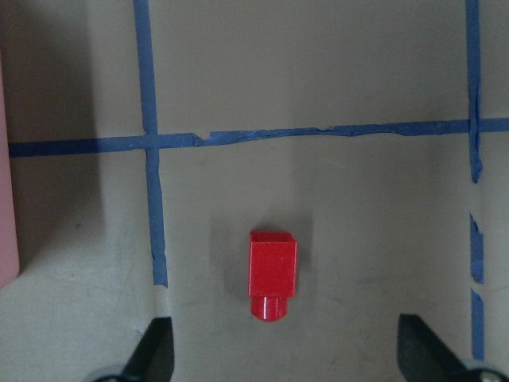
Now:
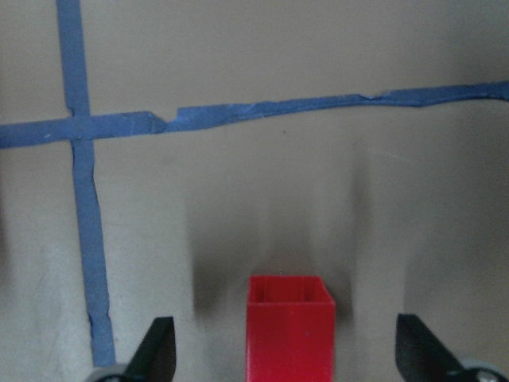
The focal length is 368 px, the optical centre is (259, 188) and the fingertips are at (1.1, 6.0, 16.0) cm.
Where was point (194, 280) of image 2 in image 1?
[216, 233]
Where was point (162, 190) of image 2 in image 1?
[199, 180]
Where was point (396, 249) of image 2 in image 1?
[335, 217]
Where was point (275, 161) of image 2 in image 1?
[266, 165]
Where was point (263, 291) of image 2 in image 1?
[258, 240]
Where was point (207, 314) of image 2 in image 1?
[223, 254]
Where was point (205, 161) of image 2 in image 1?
[225, 164]
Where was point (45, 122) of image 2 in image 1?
[130, 137]
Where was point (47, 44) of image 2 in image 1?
[132, 90]
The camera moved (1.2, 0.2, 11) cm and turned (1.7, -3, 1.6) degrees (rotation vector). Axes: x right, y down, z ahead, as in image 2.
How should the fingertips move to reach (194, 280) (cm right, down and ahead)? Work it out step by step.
Match in image 1: (216, 233)
Lens distortion: small
With the camera's turn undone = (216, 233) rotated by (-1.7, 3, -1.6) degrees = (237, 245)
Disparity in x = 237 − 194 = 43 px
Pixels from centre = 237 − 259 = -22 px
Depth = (focal length × move right − pixels from centre × move ahead) / disparity = (368 × 1.2 − (-22) × 11) / 43 = (441.6 − (-242)) / 43 = 683.6 / 43 = 15.9 cm
Right of the camera = (x − centre x) × depth / focal length = (194 − 259) × 15.9 / 368 = -2.8 cm
Down from the camera = (y − centre y) × depth / focal length = (280 − 188) × 15.9 / 368 = 4.0 cm
Offset = (right, down, depth) − fingertips = (-2.8, 4.0, 15.9) − (1.1, 6.0, 16.0) = (-3.9, -2.0, -0.1) cm
Between the fingers? no
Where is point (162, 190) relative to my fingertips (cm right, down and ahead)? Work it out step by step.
Match in image 1: (199, 180)
Lens distortion: small
With the camera's turn undone = (199, 180) rotated by (-1.7, 3, -1.6) degrees = (219, 192)
Disparity in x = 219 − 162 = 57 px
Pixels from centre = 219 − 259 = -40 px
Depth = (focal length × move right − pixels from centre × move ahead) / disparity = (368 × 1.2 − (-40) × 11) / 57 = (441.6 − (-440)) / 57 = 881.6 / 57 = 15.5 cm
Right of the camera = (x − centre x) × depth / focal length = (162 − 259) × 15.5 / 368 = -4.1 cm
Down from the camera = (y − centre y) × depth / focal length = (190 − 188) × 15.5 / 368 = 0.1 cm
Offset = (right, down, depth) − fingertips = (-4.1, 0.1, 15.5) − (1.1, 6.0, 16.0) = (-5.2, -5.9, -0.5) cm
Between the fingers? no
